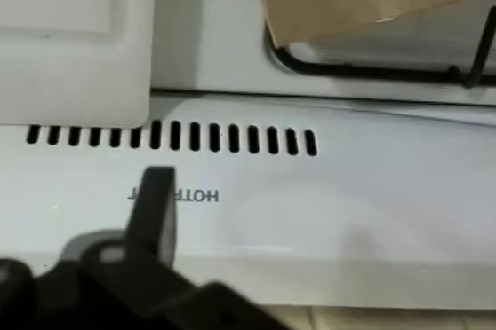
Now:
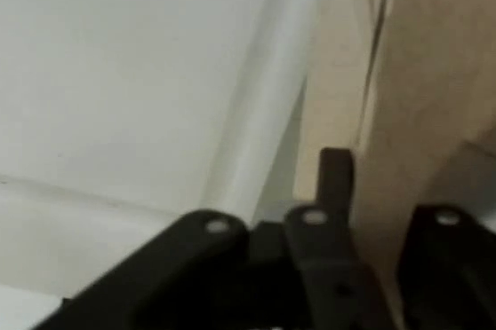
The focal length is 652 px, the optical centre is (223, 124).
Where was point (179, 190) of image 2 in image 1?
[92, 13]
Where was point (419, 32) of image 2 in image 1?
out of view
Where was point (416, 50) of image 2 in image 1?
out of view
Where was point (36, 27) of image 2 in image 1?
out of view
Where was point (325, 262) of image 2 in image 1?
on the gripper
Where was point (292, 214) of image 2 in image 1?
on the gripper
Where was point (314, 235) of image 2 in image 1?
on the gripper
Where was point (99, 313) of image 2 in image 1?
on the gripper
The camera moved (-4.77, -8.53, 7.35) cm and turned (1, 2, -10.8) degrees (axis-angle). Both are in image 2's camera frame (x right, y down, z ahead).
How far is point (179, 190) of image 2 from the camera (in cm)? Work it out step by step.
Same point in image 1: (92, 13)
Lens distortion: small
Corrected for the turn = (92, 13) rotated by (-1, -2, 10.8) degrees = (91, -1)
Disparity in y = -1 − 190 = -191 px
Pixels from centre = -1 − 124 = -125 px
Depth = (focal length × move down − pixels from centre × move ahead) ÷ disparity = (652 × (-8.53) − (-125) × 7.35) ÷ (-191) = (-5561.56 − (-918.75)) ÷ (-191) = -4642.81 ÷ (-191) = 24.3 cm
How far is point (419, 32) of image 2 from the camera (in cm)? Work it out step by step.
Same point in image 1: out of view, so can't triangulate
Depth by eye ≈ 11.1 cm
